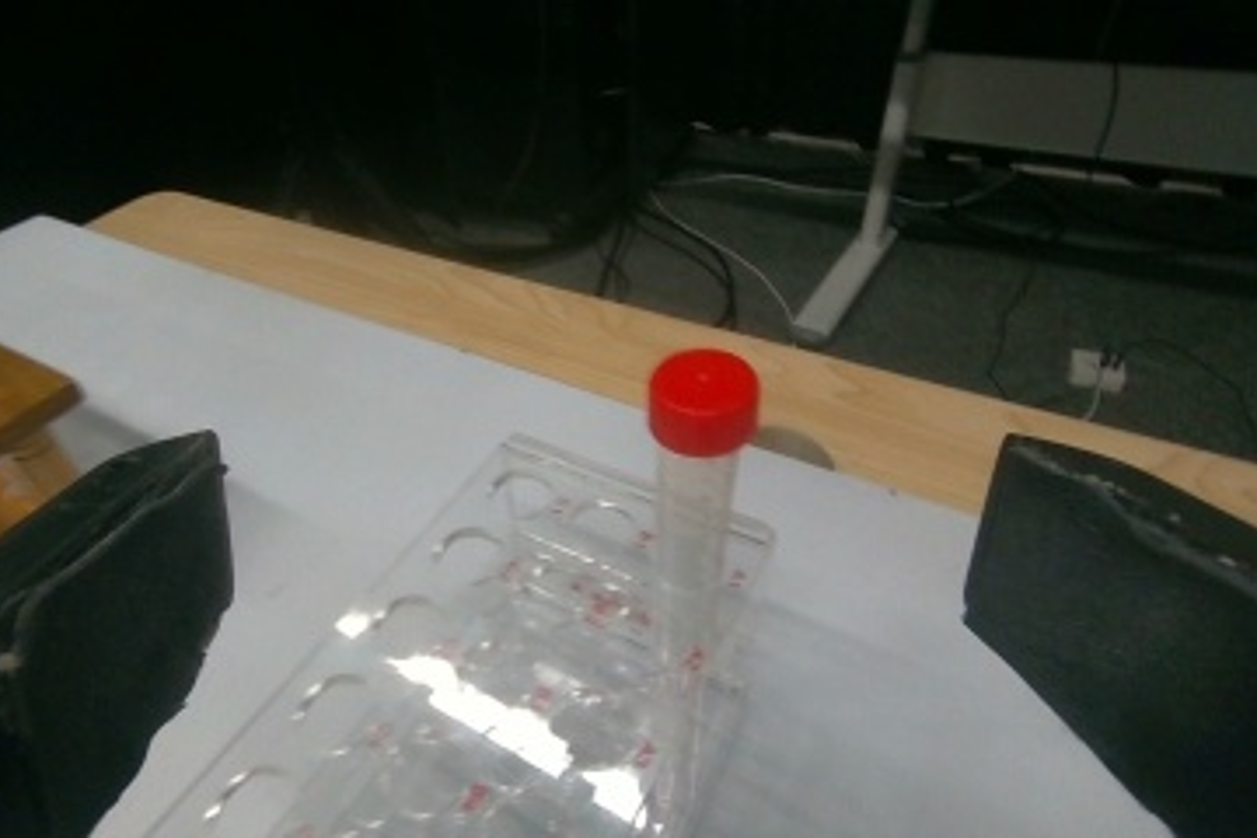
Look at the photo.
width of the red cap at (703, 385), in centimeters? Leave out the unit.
1.9
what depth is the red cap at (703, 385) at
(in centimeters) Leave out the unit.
14.3
